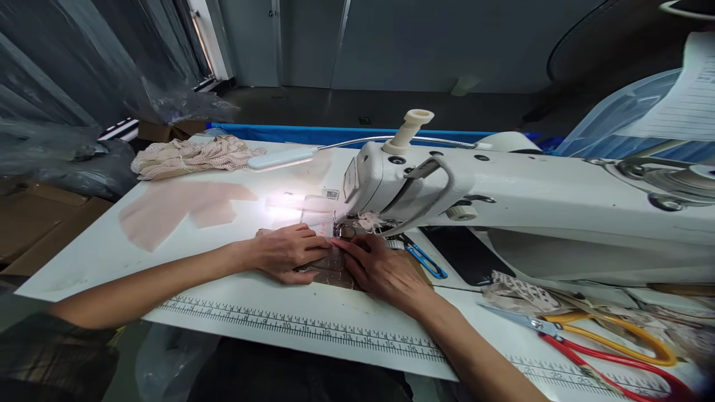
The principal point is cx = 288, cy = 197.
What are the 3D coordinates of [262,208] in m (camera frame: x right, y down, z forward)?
(-0.052, 0.030, 0.355)

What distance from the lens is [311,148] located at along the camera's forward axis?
0.706 feet

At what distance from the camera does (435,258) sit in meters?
0.286

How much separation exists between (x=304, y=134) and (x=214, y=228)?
1.583 feet

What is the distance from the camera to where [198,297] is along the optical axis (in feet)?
0.818

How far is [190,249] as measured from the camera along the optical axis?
0.300 m

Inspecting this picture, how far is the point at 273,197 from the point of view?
374mm

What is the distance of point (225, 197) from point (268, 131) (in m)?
0.392

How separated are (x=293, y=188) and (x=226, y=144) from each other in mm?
202

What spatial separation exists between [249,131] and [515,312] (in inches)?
30.69

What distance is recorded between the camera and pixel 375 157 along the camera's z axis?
14.0 centimetres

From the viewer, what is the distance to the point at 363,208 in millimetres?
161

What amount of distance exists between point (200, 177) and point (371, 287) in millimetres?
434

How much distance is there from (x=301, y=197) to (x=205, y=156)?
0.240 m

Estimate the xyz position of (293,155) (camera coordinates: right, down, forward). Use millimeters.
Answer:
(7, -67, 212)

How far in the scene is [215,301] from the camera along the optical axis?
247 millimetres

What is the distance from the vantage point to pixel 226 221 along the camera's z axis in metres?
0.334

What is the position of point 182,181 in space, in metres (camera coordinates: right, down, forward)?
(-0.248, -0.050, 0.409)
